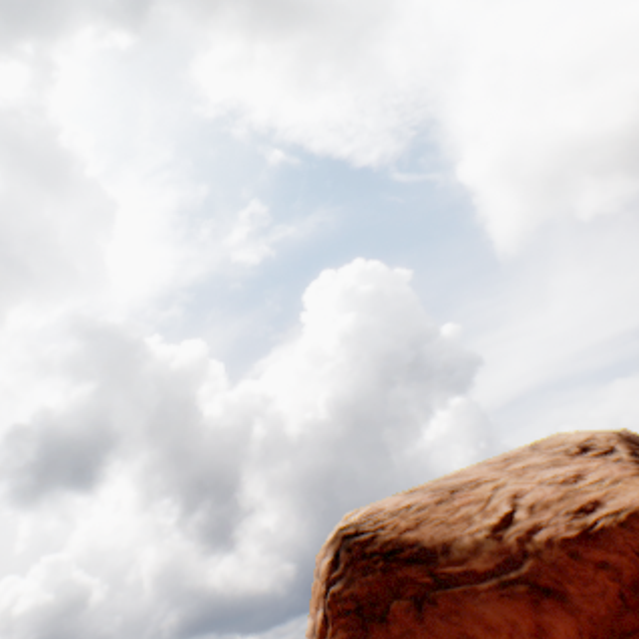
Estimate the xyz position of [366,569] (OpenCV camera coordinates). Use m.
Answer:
(0.86, 5.48, 16.21)

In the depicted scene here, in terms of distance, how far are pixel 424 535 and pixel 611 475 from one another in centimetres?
487

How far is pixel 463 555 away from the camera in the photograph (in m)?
15.7

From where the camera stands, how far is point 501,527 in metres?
16.2

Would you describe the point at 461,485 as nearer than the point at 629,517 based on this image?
No

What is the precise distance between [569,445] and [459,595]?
7.31 m

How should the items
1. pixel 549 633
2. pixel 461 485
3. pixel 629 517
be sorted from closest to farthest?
pixel 549 633 → pixel 629 517 → pixel 461 485

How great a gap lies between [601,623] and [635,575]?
1156mm

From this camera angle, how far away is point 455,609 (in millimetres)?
14769

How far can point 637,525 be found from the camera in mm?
15154

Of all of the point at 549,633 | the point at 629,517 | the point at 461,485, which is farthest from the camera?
the point at 461,485

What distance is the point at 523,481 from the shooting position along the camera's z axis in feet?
59.7

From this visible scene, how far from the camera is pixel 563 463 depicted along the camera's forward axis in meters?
19.0

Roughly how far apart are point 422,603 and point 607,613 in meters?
3.46

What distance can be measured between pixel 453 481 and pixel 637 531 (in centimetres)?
553

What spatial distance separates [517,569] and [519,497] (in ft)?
7.75

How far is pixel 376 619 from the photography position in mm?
15562

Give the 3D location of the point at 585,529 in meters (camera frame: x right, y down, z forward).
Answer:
(5.40, 4.19, 15.46)

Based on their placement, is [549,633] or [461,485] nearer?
[549,633]

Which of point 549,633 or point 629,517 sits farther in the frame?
point 629,517

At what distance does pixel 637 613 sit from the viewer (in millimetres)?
14636

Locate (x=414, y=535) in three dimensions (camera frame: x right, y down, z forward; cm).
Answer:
(199, 477, 1644)

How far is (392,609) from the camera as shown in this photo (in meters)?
15.4
